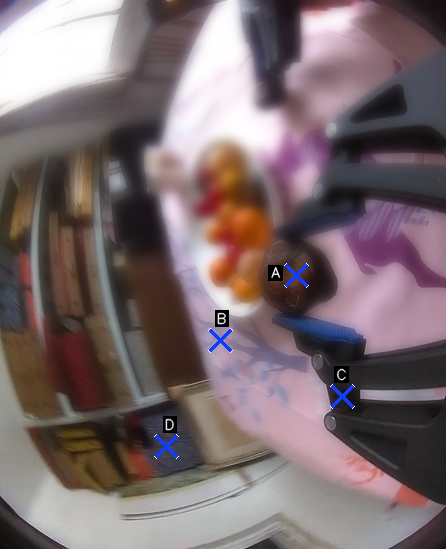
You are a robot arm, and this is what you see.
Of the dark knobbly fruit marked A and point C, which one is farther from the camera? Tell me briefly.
the dark knobbly fruit marked A

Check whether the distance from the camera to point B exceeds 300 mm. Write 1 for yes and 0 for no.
1

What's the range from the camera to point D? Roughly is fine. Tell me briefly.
Around 993 mm.

